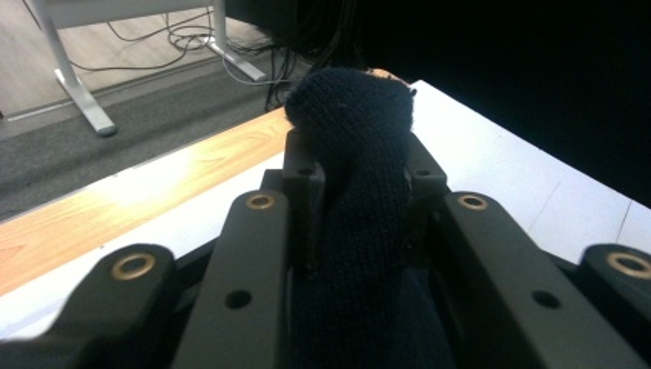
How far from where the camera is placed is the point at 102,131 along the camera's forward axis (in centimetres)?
127.8

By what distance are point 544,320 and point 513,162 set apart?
549 mm

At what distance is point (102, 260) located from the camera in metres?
0.064

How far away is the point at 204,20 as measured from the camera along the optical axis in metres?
2.102

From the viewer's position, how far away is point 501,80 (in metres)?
1.038

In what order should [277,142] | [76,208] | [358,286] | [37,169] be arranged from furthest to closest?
[37,169] > [277,142] > [76,208] > [358,286]

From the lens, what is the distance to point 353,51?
5.116ft

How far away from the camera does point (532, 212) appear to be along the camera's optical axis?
1.486 feet

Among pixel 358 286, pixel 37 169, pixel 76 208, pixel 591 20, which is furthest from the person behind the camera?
pixel 37 169

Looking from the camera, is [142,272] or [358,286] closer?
[142,272]

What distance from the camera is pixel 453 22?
3.629ft

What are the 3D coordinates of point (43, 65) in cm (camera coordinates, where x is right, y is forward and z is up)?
(-130.2, 153.3, 55.0)

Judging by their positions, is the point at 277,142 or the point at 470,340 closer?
the point at 470,340

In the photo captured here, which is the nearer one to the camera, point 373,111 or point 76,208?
point 373,111

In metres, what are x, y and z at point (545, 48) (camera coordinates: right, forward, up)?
(0.618, 0.917, 0.376)

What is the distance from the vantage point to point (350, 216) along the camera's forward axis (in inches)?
3.42

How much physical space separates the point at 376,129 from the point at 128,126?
1522 millimetres

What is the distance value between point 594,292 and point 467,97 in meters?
1.218

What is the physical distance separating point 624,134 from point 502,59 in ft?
1.242

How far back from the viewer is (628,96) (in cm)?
81.7

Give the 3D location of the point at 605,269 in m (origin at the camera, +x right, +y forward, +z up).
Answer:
(0.053, 0.062, -0.016)

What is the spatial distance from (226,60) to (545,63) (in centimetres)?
150.5

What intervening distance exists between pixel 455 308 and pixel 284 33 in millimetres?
1969
